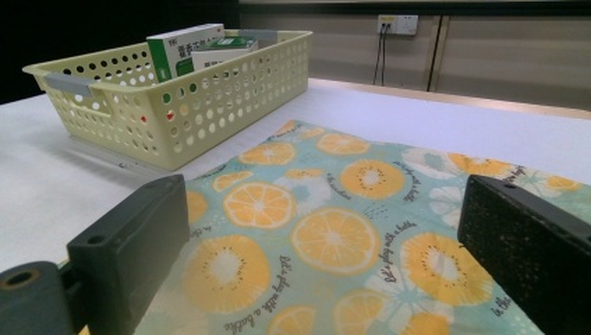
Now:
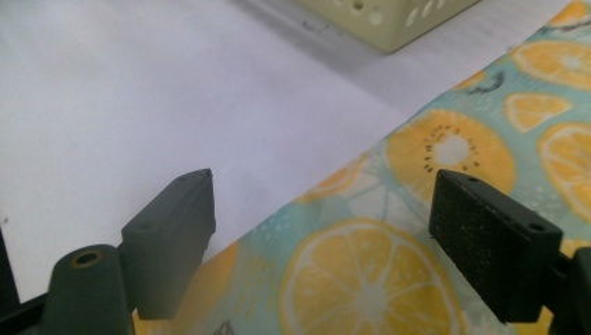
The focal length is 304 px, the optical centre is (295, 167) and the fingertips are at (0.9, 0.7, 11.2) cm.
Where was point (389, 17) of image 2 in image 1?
[161, 149]
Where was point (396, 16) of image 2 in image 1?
[165, 148]
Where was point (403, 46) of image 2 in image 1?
[185, 164]
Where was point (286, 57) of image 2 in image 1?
[100, 188]
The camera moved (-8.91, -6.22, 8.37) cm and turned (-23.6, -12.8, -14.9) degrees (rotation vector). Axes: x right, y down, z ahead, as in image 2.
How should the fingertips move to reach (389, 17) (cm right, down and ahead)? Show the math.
In image 1: (161, 149)
Lens distortion: small
Without the rotation = (161, 149) rotated by (23.6, 12.8, 14.9) degrees = (250, -10)
Shift in x = 250 - 389 = -139 px
Pixels from centre = 250 - 295 = -45 px
Depth = (focal length · move right - pixels from centre · move ahead) / shift = (304 · (-8.91) - (-45) · 8.37) / (-139) = (-2708.64 - (-376.65)) / (-139) = -2331.99 / (-139) = 16.8 cm
Right of the camera = (x - centre x) · depth / focal length = (389 - 295) · 16.8 / 304 = 5.2 cm
Down from the camera = (y - centre y) · depth / focal length = (17 - 167) · 16.8 / 304 = -8.3 cm
Offset = (right, down, depth) - fingertips = (5.2, -8.3, 16.8) - (0.9, 0.7, 11.2) = (4.3, -9.0, 5.6) cm
Between the fingers? no
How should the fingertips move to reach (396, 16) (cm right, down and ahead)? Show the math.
In image 1: (165, 148)
Lens distortion: small
Without the rotation = (165, 148) rotated by (23.6, 12.8, 14.9) degrees = (254, -10)
Shift in x = 254 - 396 = -142 px
Pixels from centre = 254 - 295 = -41 px
Depth = (focal length · move right - pixels from centre · move ahead) / shift = (304 · (-8.91) - (-41) · 8.37) / (-142) = (-2708.64 - (-343.17)) / (-142) = -2365.47 / (-142) = 16.7 cm
Right of the camera = (x - centre x) · depth / focal length = (396 - 295) · 16.7 / 304 = 5.5 cm
Down from the camera = (y - centre y) · depth / focal length = (16 - 167) · 16.7 / 304 = -8.3 cm
Offset = (right, down, depth) - fingertips = (5.5, -8.3, 16.7) - (0.9, 0.7, 11.2) = (4.6, -9.0, 5.5) cm
Between the fingers? no
